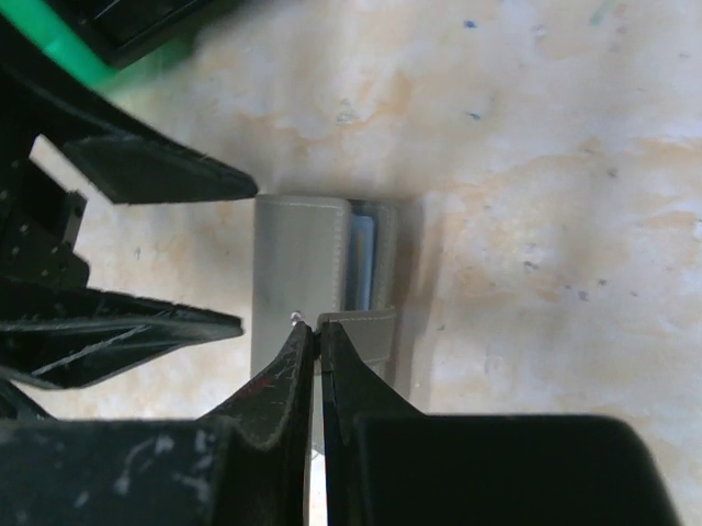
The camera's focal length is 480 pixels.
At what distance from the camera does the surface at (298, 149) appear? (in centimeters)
22.8 cm.
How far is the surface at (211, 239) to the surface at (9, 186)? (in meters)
0.105 m.
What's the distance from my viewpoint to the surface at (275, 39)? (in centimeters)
22.9 cm.
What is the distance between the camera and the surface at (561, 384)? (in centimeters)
17.6 cm.
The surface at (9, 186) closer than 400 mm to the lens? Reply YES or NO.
YES.
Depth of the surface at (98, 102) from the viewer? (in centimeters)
18.7 cm.
